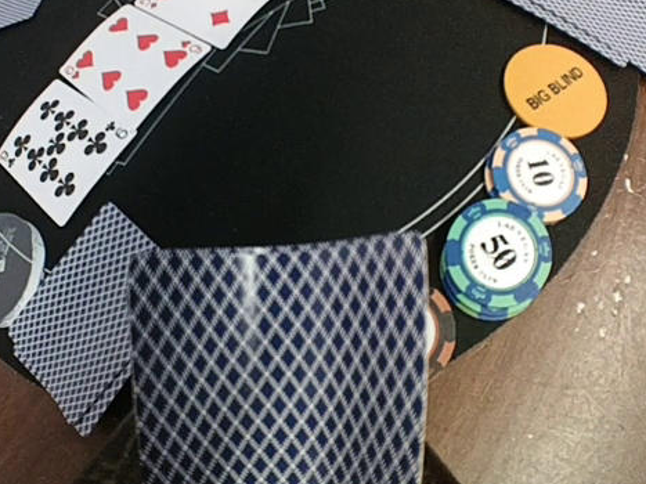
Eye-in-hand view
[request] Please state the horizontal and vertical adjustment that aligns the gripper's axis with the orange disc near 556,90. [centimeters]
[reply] Right: 12.4 cm, then up: 5.4 cm
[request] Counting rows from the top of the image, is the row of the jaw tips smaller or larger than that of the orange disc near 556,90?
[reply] Larger
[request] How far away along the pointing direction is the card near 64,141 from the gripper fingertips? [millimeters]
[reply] Roughly 163 mm
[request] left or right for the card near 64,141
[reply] Left
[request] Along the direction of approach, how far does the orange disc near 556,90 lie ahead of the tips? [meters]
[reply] Roughly 0.110 m
